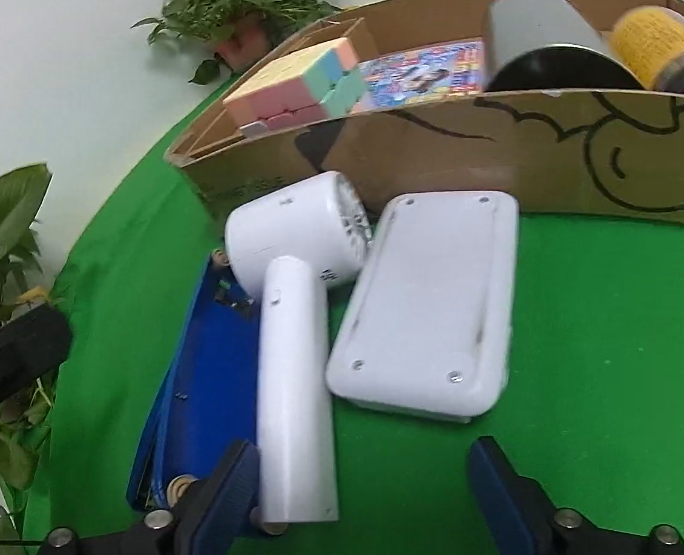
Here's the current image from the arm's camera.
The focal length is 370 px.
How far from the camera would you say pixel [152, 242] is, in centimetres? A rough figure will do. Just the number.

36

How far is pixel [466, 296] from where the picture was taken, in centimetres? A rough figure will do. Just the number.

13

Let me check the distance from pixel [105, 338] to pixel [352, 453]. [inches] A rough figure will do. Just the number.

11

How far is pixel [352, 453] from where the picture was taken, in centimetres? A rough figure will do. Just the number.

14

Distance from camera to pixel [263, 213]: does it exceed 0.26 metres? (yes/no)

no

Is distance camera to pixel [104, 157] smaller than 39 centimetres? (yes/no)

no

